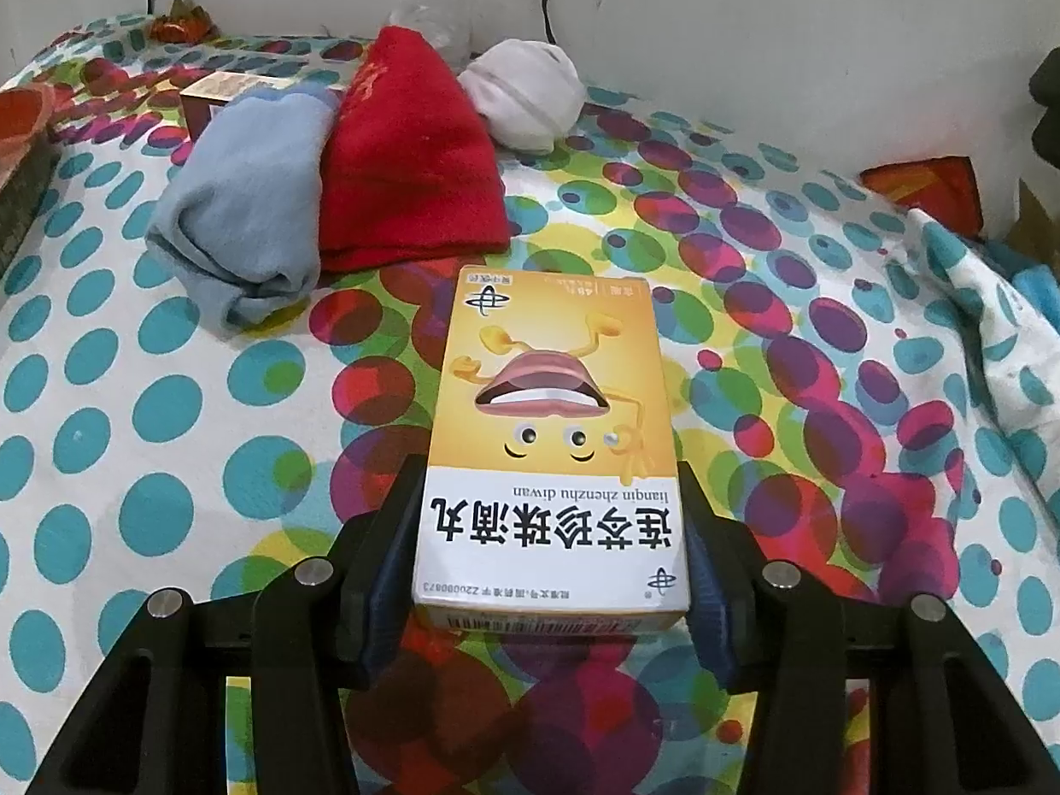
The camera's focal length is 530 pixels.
Query: Would you say the yellow medicine box is wider than 10 cm? Answer yes or no.
Result: No
Query: what's the real distance the red sock at (408, 169) to the light blue sock roll at (242, 212)
I need it in cm. Just the number.
Result: 6.0
Query: Which of the light blue sock roll and the red sock is at the front, depth-wise?
Result: light blue sock roll
Query: Could you estimate how far the yellow medicine box is from the camera, in cm? Just the number.
Result: 10.0
